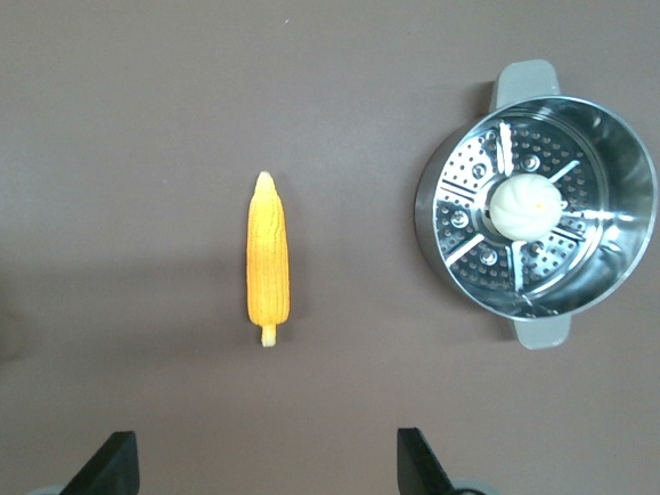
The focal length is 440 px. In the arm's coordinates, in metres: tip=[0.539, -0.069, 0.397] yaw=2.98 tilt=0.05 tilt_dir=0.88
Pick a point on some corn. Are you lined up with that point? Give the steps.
Corn: at (268, 278)
Where the gripper would land: (294, 272)
Error right in the picture ≈ -0.029 m
Error up in the picture ≈ 0.000 m
Picture right, in the arm's axes = (cos(yaw), sin(yaw)) = (cos(2.98), sin(2.98)) = (-0.987, 0.161)
Picture up, in the arm's axes = (-sin(yaw), cos(yaw)) = (-0.161, -0.987)
Move = error right × picture right + error up × picture up = -0.029 × (-0.987, 0.161) + 0.000 × (-0.161, -0.987) = (0.029, -0.005) m
Target = tip + move = (0.539, -0.069) + (0.029, -0.005) = (0.568, -0.074) m
Distance to move = √(0.029² + (-0.005)²) = 0.029 m
Lined up (within 0.02 m)? 0.029 ≥ 0.02, so no
